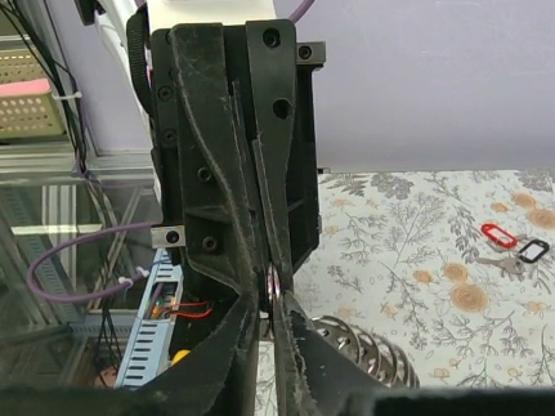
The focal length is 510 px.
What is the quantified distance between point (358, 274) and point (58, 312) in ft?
1.143

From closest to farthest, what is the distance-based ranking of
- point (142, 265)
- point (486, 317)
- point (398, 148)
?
point (486, 317) < point (142, 265) < point (398, 148)

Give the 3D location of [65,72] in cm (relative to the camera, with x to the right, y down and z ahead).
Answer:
(-30.6, -19.4, 72.9)

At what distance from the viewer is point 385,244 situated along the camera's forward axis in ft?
2.042

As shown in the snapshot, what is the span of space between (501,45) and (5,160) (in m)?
0.782

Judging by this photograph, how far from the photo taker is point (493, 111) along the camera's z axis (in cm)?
75.4

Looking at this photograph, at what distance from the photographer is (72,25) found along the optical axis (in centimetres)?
69.7

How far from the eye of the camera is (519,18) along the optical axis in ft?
2.204

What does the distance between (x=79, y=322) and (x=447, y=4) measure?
1.966 ft

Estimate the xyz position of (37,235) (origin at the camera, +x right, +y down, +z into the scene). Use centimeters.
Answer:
(-32.7, 3.7, 68.0)

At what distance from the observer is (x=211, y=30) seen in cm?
20.7

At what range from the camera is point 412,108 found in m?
0.758

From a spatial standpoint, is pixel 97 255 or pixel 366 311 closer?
pixel 366 311

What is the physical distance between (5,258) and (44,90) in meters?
0.330

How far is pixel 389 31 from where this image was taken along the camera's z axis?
2.266ft

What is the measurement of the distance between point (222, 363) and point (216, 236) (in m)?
0.132

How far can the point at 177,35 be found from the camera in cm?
20.4

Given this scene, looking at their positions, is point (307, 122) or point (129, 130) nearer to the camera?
point (307, 122)

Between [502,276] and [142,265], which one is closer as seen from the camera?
[502,276]

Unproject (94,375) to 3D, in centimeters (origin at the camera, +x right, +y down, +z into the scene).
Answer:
(-18.7, 17.1, 50.1)

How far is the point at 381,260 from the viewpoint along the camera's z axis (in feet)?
1.969

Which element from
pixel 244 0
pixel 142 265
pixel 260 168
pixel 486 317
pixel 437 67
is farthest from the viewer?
pixel 437 67

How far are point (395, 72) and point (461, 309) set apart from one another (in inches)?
14.01
